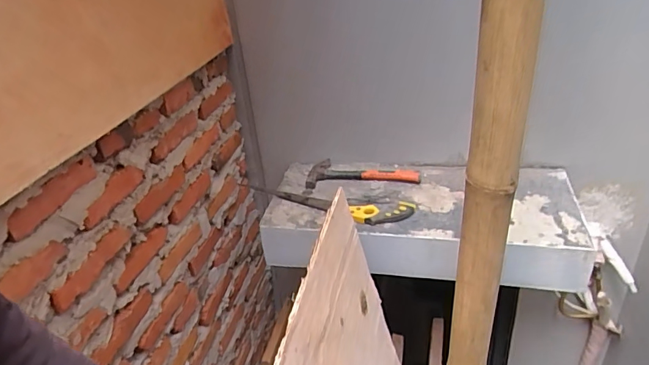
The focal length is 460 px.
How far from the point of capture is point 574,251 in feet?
3.279

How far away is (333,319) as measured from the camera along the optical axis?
0.724 m

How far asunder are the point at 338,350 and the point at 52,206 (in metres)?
0.504

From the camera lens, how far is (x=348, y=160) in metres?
1.457

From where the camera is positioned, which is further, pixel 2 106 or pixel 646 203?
pixel 646 203

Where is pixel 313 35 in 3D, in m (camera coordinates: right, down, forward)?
(-0.024, -0.330, 1.022)

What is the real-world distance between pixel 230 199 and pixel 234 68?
1.247 feet

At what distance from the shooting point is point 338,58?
105.4 centimetres

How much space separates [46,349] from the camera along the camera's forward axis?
35.4 centimetres

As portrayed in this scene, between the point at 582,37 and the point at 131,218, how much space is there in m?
0.992

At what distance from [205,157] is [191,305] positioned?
37.7 cm

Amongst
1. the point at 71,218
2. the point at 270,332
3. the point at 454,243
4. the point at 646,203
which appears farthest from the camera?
the point at 270,332

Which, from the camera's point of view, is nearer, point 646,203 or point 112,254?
point 112,254

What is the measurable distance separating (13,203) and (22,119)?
116mm

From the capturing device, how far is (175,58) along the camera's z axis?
984 millimetres

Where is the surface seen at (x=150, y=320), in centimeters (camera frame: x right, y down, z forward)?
(-36.8, 29.3, 96.9)

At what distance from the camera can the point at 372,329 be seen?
2.990ft

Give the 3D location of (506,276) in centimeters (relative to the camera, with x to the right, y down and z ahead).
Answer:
(42.6, 22.0, 107.2)

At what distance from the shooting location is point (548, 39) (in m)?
0.940

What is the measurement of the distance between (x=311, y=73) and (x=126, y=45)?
1.597 ft

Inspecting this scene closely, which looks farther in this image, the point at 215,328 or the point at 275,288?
the point at 275,288

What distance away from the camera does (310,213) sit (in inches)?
46.54

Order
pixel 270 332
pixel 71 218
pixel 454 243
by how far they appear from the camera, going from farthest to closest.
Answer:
pixel 270 332, pixel 454 243, pixel 71 218
